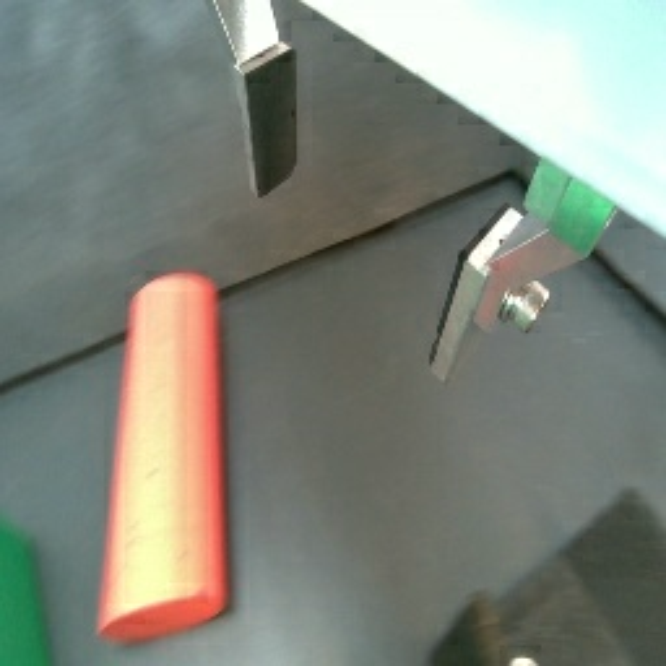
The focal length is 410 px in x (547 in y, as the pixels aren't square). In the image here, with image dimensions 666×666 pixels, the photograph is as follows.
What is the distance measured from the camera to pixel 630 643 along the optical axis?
0.176 m

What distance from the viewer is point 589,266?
30.5 cm

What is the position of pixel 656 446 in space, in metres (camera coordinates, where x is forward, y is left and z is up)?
(0.232, -0.190, -0.047)

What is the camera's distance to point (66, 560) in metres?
0.210

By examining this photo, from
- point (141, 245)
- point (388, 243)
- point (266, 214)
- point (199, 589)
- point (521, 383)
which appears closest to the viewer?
point (199, 589)

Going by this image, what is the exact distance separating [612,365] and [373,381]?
0.155 m

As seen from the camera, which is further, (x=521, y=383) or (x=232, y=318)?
(x=232, y=318)

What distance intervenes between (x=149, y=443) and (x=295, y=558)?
85mm

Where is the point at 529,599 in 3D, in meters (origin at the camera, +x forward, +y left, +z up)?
(0.188, -0.095, -0.092)

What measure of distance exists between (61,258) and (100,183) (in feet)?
0.147

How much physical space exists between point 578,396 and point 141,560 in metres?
0.252

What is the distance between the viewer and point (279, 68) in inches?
6.16

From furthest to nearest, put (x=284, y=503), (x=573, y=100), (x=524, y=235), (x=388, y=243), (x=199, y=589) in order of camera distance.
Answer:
(x=388, y=243) → (x=284, y=503) → (x=199, y=589) → (x=524, y=235) → (x=573, y=100)

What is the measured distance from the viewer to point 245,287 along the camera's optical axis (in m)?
0.304

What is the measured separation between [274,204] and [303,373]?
0.100 metres

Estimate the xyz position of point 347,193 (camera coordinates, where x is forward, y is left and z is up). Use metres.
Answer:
(0.316, -0.017, 0.083)

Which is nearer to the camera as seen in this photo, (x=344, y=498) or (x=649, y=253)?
(x=344, y=498)

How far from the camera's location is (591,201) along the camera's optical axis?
8.7 cm

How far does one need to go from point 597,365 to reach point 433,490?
0.431 feet

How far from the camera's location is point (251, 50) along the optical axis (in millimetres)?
148

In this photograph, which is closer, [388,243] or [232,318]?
[232,318]

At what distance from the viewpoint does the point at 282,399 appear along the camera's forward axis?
256mm

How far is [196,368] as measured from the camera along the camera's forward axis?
9.13 inches
